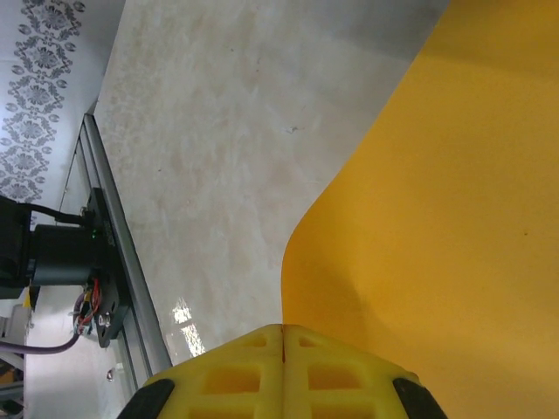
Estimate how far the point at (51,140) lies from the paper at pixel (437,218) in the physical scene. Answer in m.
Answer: 0.645 metres.
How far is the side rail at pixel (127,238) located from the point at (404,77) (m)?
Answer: 0.296 metres.
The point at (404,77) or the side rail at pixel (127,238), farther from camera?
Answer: The side rail at pixel (127,238).
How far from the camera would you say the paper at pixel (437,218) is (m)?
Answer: 0.105 metres.
